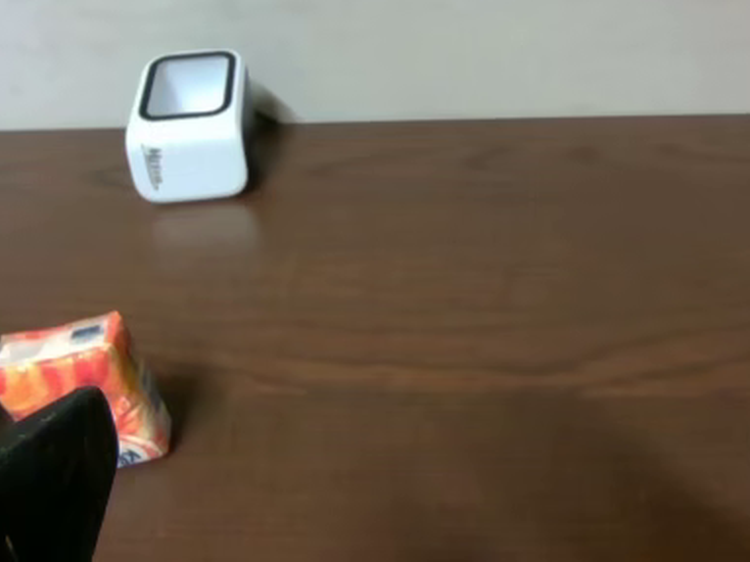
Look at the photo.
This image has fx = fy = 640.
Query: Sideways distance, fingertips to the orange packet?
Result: left 150 mm
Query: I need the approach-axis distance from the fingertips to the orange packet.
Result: 133 mm
